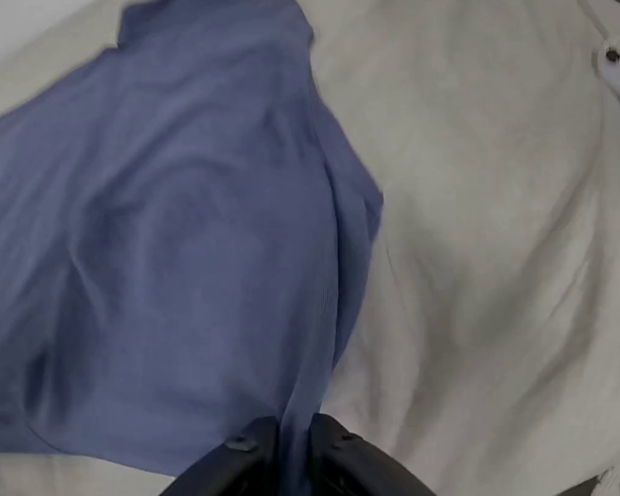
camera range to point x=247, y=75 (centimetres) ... 26.5
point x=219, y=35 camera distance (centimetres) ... 31.0
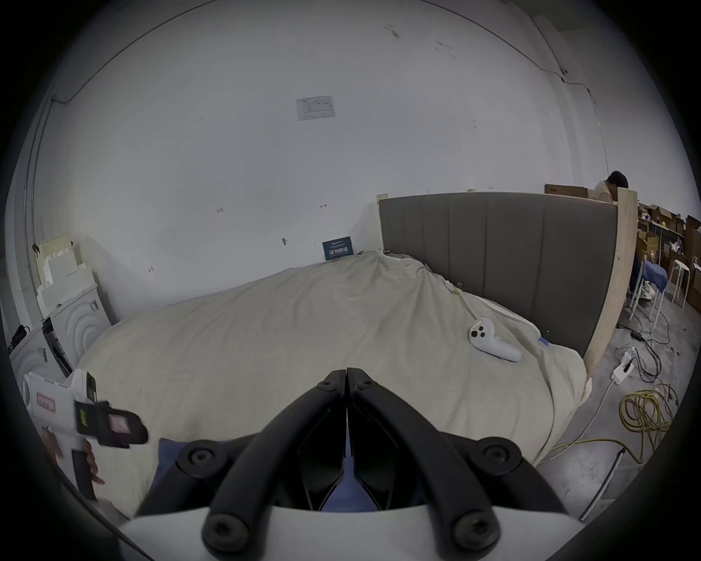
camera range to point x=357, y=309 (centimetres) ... 62.0
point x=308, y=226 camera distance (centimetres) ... 119.0
